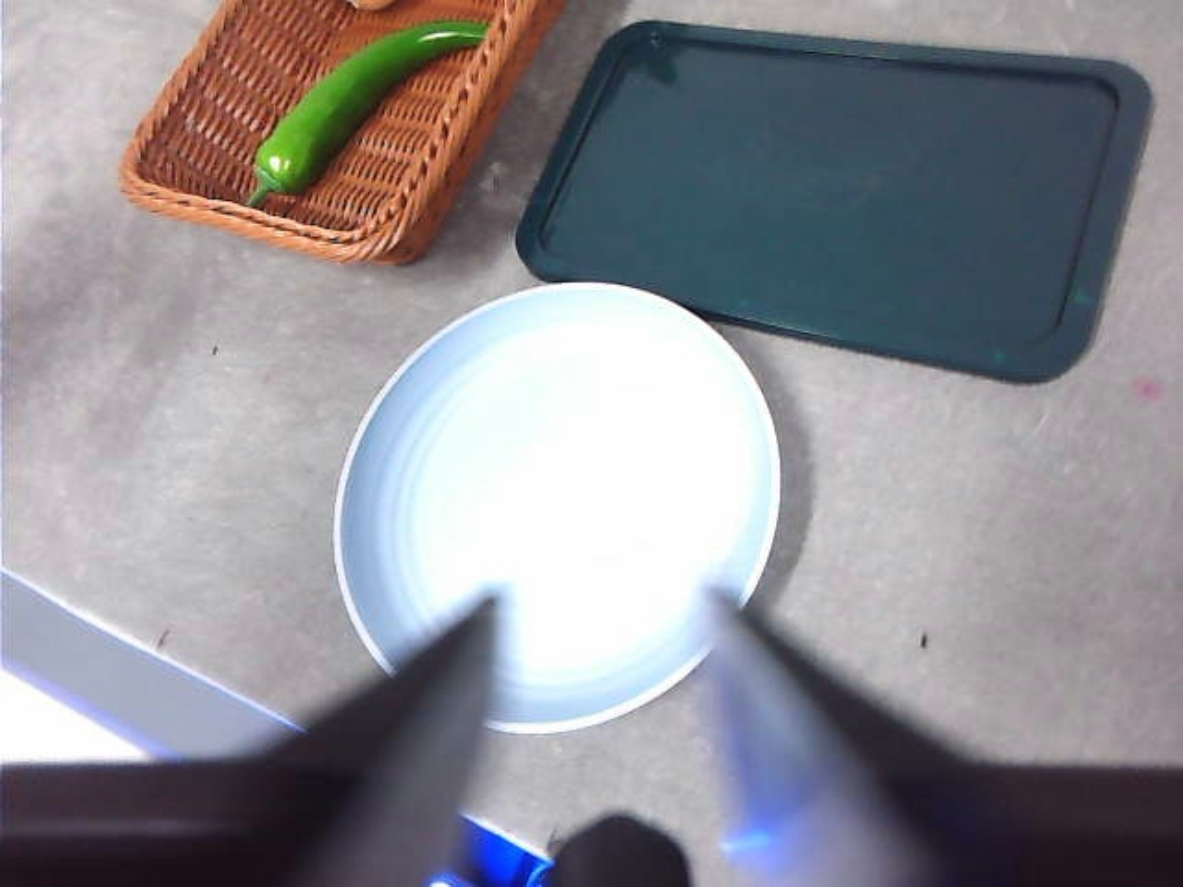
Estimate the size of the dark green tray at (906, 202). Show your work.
Real size ≈ 26.6 cm
Opposite edges: (569, 121), (1118, 232)
Apparent size = √((1118 - 569)² + (232 - 121)²) = 560 px
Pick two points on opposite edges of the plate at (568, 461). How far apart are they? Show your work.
Real size ≈ 19.1 cm
Opposite edges: (375, 401), (742, 601)
Apparent size = √((742 - 375)² + (601 - 401)²) = 418 px
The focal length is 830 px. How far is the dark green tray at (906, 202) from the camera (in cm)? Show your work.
Depth = focal length × real size / apparent size = 830 × 26.6 / 560 = 39.4 cm
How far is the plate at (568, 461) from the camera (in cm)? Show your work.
Depth = focal length × real size / apparent size = 830 × 19.1 / 418 = 37.9 cm
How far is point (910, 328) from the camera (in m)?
0.36
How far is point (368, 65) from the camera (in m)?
0.47
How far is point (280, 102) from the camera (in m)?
0.51
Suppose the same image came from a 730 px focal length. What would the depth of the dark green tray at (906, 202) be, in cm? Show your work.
Depth = focal length × real size / apparent size = 730 × 26.6 / 560 = 34.7 cm
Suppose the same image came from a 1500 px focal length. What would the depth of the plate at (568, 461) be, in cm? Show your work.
Depth = focal length × real size / apparent size = 1500 × 19.1 / 418 = 68.5 cm
